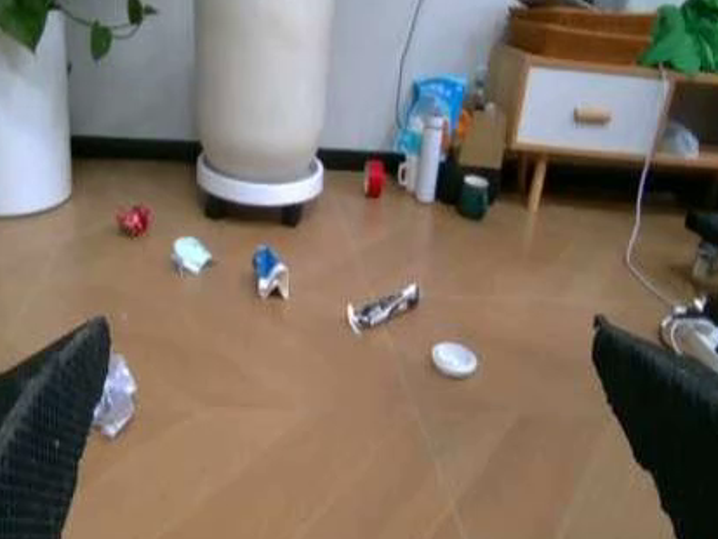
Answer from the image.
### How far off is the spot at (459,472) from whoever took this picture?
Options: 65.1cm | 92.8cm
92.8cm

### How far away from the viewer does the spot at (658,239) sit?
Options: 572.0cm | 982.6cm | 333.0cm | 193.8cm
193.8cm

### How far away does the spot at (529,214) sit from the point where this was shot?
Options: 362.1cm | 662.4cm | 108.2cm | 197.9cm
197.9cm

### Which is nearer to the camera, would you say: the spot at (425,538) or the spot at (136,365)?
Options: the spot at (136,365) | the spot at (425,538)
the spot at (425,538)

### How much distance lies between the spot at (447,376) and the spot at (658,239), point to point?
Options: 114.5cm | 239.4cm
114.5cm

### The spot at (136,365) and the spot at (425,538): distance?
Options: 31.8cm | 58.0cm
58.0cm

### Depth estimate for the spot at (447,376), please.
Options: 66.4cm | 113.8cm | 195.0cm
113.8cm

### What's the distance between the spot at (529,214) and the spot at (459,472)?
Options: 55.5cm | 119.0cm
119.0cm

